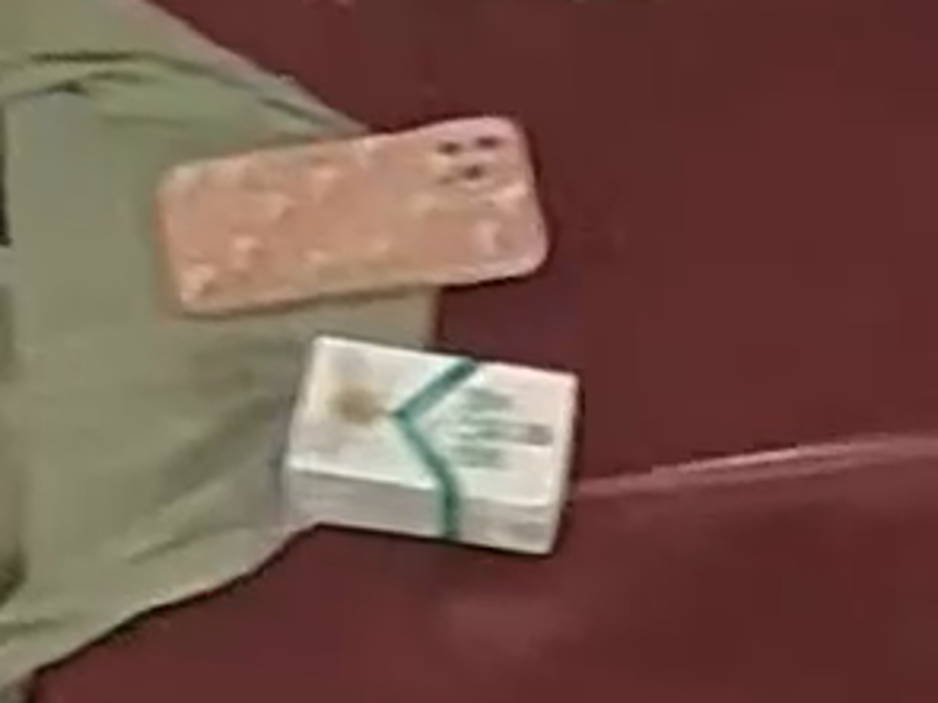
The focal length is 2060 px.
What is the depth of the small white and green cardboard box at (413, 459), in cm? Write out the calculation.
Edges: (289, 427), (571, 467)
Physical span across the line of sight ≈ 11.8 cm
Span in the image = √((571 - 289)² + (467 - 427)²) = 285 px
Depth = focal length · physical span / span in the image = 2060 · 11.8 / 285 = 85.3 cm
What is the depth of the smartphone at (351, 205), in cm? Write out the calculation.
Edges: (162, 250), (538, 190)
Physical span across the line of sight ≈ 16.9 cm
Span in the image = √((538 - 162)² + (250 - 190)²) = 381 px
Depth = focal length · physical span / span in the image = 2060 · 16.9 / 381 = 91.4 cm
